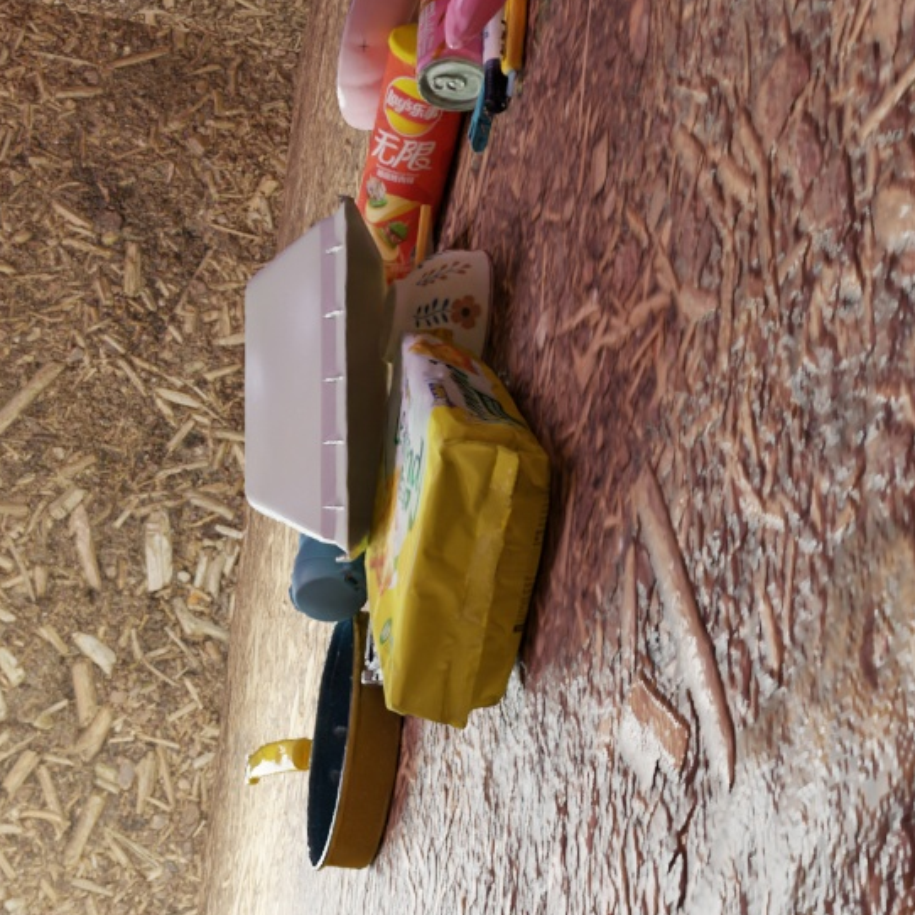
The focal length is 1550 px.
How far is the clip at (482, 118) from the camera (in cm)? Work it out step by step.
Edges: (500, 72), (473, 152)
True size across the view: about 6.0 cm
Size in pixels = sqrt((500 - 473)^2 + (152 - 72)^2) = 84 px
Depth = focal length * true size / size in pixels = 1550 * 6.0 / 84 = 110.7 cm
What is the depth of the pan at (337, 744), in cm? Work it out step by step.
Edges: (359, 612), (316, 867)
True size across the view: about 20.7 cm
Size in pixels = sqrt((359 - 316)^2 + (867 - 612)^2) = 259 px
Depth = focal length * true size / size in pixels = 1550 * 20.7 / 259 = 123.9 cm
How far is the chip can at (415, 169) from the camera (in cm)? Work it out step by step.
Edges: (415, 25), (391, 280)
True size across the view: about 20.7 cm
Size in pixels = sqrt((415 - 391)^2 + (280 - 25)^2) = 256 px
Depth = focal length * true size / size in pixels = 1550 * 20.7 / 256 = 125.3 cm
